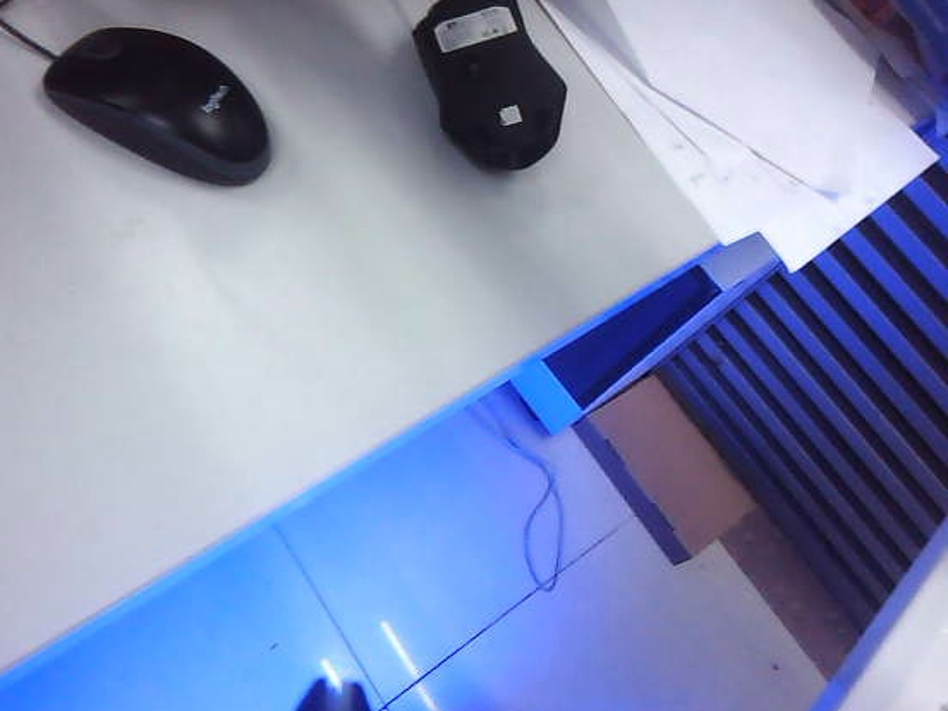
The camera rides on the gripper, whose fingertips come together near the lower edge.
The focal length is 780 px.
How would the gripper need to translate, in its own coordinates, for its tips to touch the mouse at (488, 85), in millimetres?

47 millimeters to the right; 15 millimeters up; 386 millimeters forward.

